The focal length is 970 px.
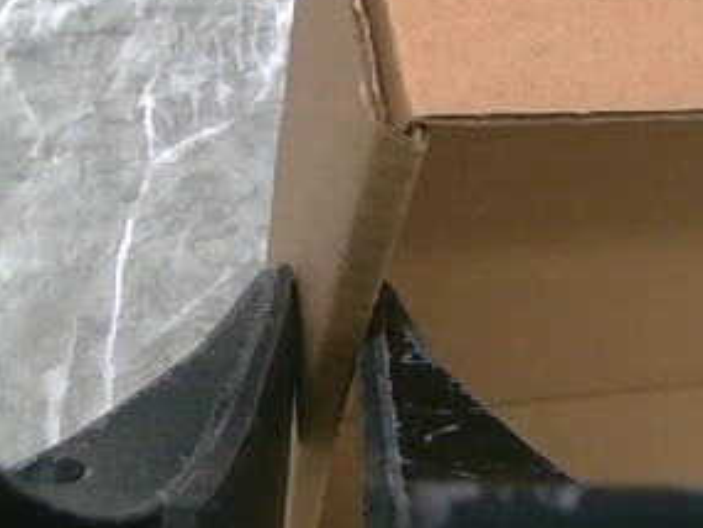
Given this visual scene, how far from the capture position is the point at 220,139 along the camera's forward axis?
307 millimetres

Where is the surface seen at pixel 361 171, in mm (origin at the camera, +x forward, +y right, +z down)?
(95, 1, -9)

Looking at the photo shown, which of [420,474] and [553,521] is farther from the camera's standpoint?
[420,474]

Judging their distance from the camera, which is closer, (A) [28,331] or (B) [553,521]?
(B) [553,521]

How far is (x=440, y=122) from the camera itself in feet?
0.294

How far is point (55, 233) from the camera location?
27.9 cm

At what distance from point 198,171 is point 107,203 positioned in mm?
30

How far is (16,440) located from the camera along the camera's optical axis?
250 millimetres

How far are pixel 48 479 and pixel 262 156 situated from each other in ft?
0.776

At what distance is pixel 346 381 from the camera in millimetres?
126

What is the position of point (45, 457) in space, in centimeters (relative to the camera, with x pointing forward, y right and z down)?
(8.3, -2.6, 1.6)

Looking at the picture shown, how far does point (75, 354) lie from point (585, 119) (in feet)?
0.656

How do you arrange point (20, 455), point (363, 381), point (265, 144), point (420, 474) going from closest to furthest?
point (420, 474) → point (363, 381) → point (20, 455) → point (265, 144)

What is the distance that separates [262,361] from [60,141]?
0.679 feet

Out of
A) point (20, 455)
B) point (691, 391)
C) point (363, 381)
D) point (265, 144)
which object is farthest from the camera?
point (265, 144)

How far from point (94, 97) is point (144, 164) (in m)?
0.029

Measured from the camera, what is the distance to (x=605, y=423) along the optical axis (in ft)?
0.890

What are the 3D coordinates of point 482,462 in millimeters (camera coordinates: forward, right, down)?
(81, 11, 16)

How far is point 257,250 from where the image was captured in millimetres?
291

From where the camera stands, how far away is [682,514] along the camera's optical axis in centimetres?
3.4

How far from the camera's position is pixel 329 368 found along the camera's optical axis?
12.4cm

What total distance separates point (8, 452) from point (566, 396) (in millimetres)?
148
